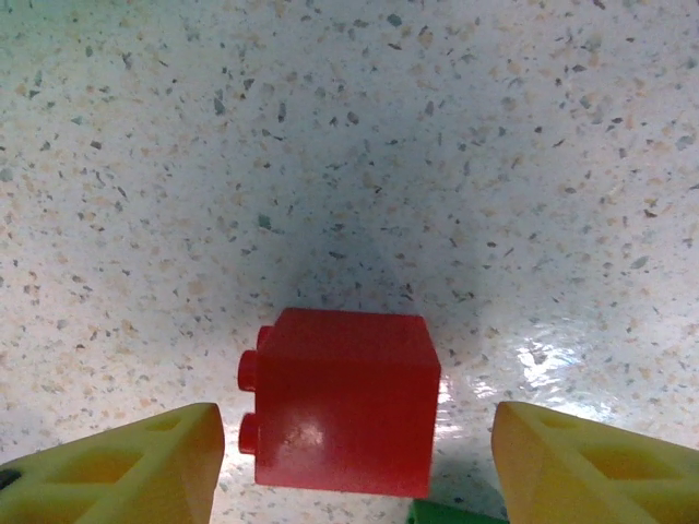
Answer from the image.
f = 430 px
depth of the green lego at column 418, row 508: 13 cm.
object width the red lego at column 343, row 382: 4 cm.
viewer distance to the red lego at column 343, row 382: 9 cm.
